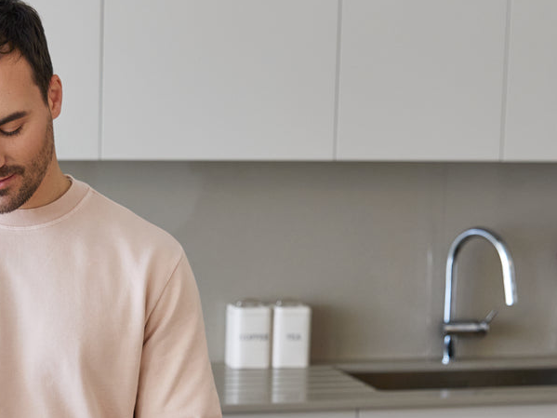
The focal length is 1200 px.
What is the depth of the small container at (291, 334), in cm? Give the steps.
Edges: (292, 300), (290, 368)
Real span: about 17.7 cm
Span in pixels = sqrt((292 - 290)^2 + (368 - 300)^2) = 68 px
Depth = focal length * real span / span in pixels = 1200 * 17.7 / 68 = 312.4 cm
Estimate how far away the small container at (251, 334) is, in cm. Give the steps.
Edges: (249, 299), (247, 369)
Real span: about 17.9 cm
Span in pixels = sqrt((249 - 247)^2 + (369 - 299)^2) = 70 px
Depth = focal length * real span / span in pixels = 1200 * 17.9 / 70 = 306.9 cm
